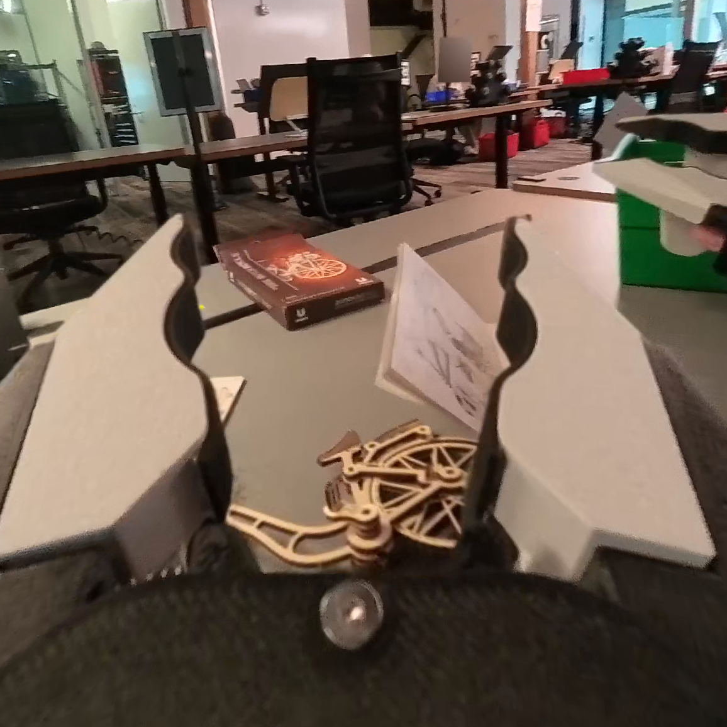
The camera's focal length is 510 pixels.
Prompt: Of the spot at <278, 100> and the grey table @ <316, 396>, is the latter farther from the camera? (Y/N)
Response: N

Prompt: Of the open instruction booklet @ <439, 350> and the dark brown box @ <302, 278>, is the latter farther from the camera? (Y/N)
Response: Y

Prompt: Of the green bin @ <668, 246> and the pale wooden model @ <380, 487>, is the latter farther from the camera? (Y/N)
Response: N

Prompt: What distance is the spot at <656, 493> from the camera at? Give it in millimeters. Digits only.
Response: 70

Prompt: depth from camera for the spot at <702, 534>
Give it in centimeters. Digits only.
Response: 6.7

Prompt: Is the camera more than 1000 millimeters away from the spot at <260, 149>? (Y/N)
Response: Y

